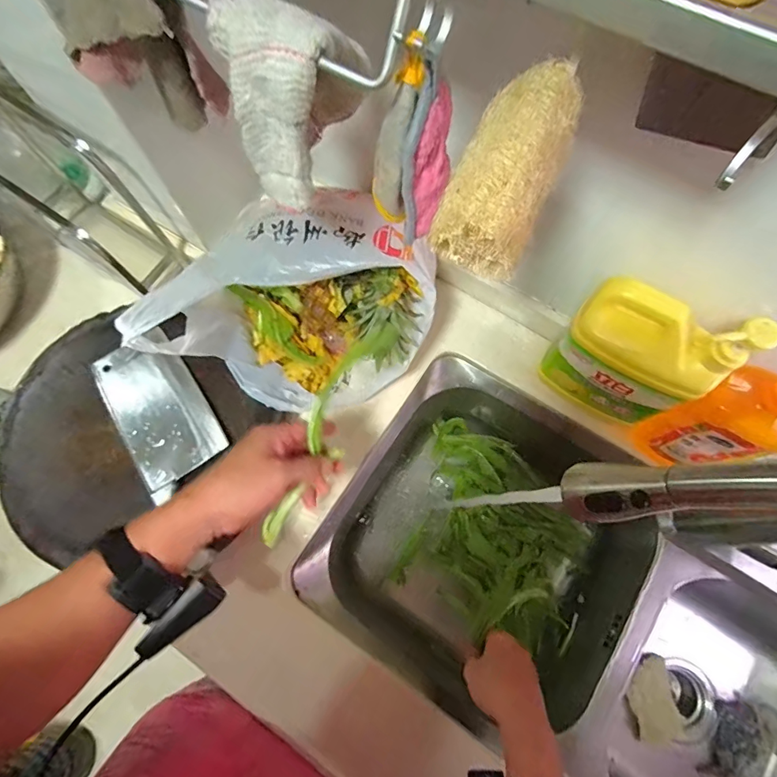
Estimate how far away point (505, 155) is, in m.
0.21
